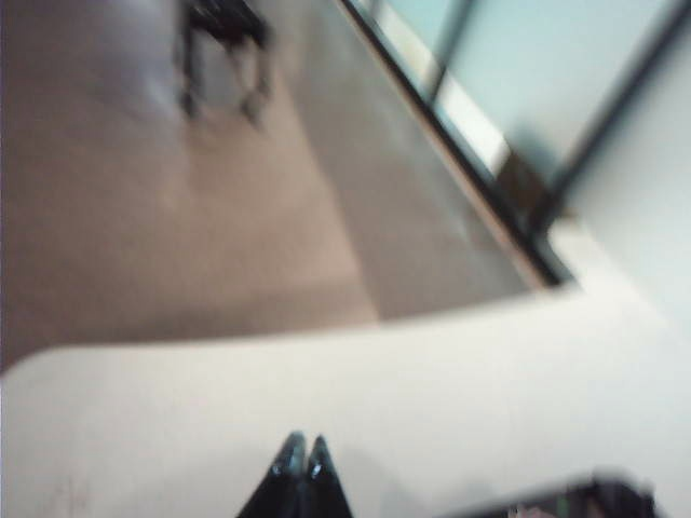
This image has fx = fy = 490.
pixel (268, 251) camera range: 1.60 metres
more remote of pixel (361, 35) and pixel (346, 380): Pixel (361, 35)
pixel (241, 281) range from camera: 1.49 metres
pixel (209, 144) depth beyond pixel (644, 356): 1.39 metres
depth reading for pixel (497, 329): 0.54 metres
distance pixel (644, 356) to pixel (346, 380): 0.35 metres
